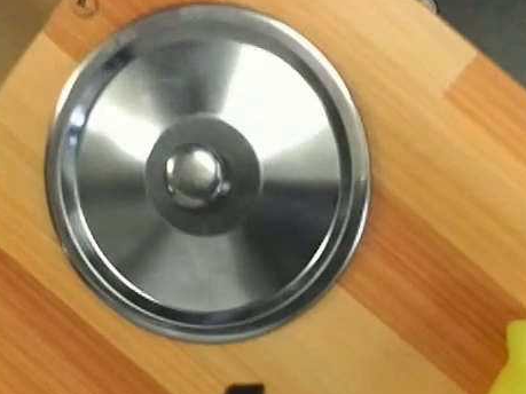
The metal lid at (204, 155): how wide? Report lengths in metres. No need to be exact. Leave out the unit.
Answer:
0.10
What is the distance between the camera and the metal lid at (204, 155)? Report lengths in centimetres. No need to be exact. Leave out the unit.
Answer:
25
